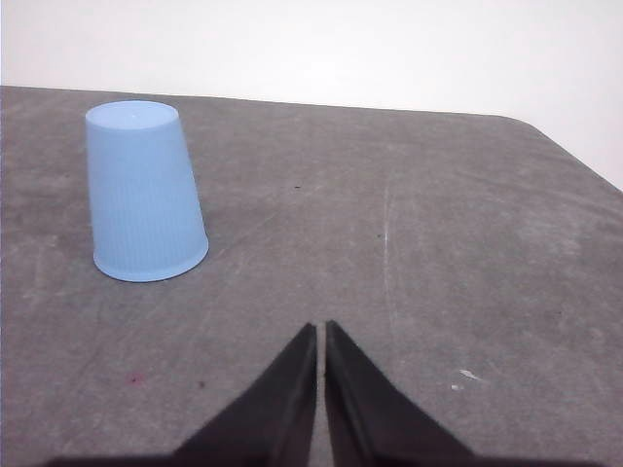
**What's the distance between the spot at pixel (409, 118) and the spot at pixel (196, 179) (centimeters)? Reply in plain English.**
distance from the spot at pixel (409, 118) to the spot at pixel (196, 179) is roughly 37.3 cm

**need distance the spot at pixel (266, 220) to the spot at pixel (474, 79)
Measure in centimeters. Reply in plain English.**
The vector from the spot at pixel (266, 220) to the spot at pixel (474, 79) has a length of 46.5 cm.

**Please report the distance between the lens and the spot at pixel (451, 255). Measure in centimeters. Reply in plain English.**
The depth of the spot at pixel (451, 255) is 37.2 cm.

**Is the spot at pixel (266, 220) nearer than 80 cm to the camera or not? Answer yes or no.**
yes

